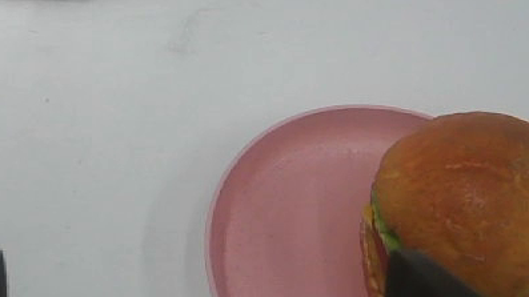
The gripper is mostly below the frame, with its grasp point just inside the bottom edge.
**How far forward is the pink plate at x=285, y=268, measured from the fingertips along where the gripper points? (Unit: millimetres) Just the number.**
222

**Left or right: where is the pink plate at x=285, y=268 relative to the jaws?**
right

